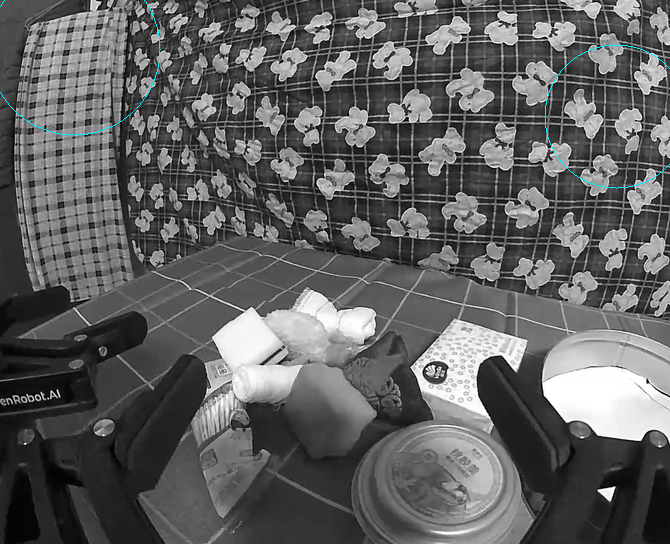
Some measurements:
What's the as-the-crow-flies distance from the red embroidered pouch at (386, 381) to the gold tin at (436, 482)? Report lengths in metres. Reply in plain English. Straight-line distance, the red embroidered pouch at (386, 381) to the gold tin at (436, 482): 0.087 metres.
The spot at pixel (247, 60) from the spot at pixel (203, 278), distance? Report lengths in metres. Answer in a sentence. The direct distance between the spot at pixel (247, 60) and the spot at pixel (203, 278) works out to 0.460 metres.
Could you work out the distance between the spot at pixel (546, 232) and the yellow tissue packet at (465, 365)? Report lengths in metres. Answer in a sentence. The yellow tissue packet at (465, 365) lies at a distance from the spot at pixel (546, 232) of about 0.345 metres.
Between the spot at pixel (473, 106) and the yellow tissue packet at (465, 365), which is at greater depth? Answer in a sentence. Looking at the spot at pixel (473, 106) and the yellow tissue packet at (465, 365), the one further back is the spot at pixel (473, 106).
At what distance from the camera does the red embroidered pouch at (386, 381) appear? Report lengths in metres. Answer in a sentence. The depth at the red embroidered pouch at (386, 381) is 0.232 metres.
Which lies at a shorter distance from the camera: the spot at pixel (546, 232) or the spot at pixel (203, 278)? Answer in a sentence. From the camera's viewpoint, the closer of the spot at pixel (546, 232) and the spot at pixel (203, 278) is the spot at pixel (546, 232).
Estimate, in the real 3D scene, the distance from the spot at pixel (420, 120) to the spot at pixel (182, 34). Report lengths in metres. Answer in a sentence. A straight line from the spot at pixel (420, 120) to the spot at pixel (182, 34) would be 0.671 metres long.
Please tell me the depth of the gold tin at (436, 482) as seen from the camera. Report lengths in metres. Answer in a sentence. Seen from the camera, the gold tin at (436, 482) lies at a depth of 0.165 metres.
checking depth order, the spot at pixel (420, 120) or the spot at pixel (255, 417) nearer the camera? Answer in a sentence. The spot at pixel (420, 120) and the spot at pixel (255, 417) differ in depth, and the closer of them is the spot at pixel (255, 417).
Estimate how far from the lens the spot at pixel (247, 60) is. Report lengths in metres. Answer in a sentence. The spot at pixel (247, 60) has a depth from the camera of 0.567 metres.
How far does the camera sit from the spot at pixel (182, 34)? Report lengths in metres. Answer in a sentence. The camera is separated from the spot at pixel (182, 34) by 0.613 metres.
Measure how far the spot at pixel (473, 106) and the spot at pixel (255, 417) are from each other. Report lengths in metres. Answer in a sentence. The 3D distance between the spot at pixel (473, 106) and the spot at pixel (255, 417) comes to 0.512 metres.
